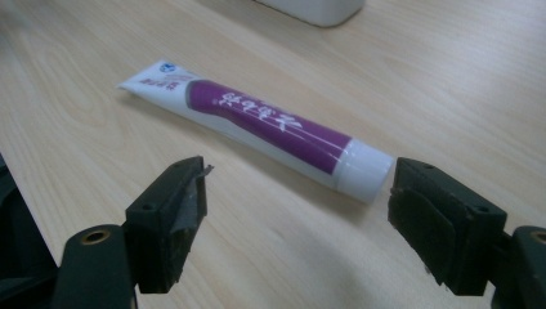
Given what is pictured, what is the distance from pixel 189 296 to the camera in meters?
0.138

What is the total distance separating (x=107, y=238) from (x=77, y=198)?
13.8cm

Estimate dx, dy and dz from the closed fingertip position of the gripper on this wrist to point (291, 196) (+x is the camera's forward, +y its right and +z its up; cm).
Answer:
(5.2, 0.2, -1.8)

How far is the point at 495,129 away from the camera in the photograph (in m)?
0.183

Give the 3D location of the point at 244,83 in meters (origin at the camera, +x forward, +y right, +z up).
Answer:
(0.220, -0.022, 0.056)

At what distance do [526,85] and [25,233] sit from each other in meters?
0.347

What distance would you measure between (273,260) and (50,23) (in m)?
0.329

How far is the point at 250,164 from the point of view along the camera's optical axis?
7.02 inches

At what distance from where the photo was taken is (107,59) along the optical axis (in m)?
0.247

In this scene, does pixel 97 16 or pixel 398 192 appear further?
pixel 97 16

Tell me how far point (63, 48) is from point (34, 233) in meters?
0.184

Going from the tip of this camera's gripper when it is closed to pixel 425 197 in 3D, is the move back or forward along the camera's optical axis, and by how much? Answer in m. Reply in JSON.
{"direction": "back", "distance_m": 0.034}

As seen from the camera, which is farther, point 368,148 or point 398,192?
point 368,148

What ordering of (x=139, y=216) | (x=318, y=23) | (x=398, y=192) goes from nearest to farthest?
1. (x=139, y=216)
2. (x=398, y=192)
3. (x=318, y=23)

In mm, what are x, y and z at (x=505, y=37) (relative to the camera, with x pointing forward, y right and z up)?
(232, 195, 97)

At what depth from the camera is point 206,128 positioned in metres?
0.196

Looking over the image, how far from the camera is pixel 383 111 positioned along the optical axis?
0.645ft

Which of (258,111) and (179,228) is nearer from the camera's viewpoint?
(179,228)

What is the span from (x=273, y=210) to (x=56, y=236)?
126 mm

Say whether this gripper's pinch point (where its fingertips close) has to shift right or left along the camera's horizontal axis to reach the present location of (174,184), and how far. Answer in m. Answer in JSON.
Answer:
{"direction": "left", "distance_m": 0.035}

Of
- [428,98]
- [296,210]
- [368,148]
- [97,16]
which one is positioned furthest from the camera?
[97,16]

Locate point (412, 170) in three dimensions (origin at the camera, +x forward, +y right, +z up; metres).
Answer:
(0.084, 0.042, -0.005)

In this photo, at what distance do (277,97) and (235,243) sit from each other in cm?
11.1

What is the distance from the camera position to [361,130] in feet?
0.618

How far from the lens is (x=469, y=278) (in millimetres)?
68

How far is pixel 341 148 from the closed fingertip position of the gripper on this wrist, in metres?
0.038

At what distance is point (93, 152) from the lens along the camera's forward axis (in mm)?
191
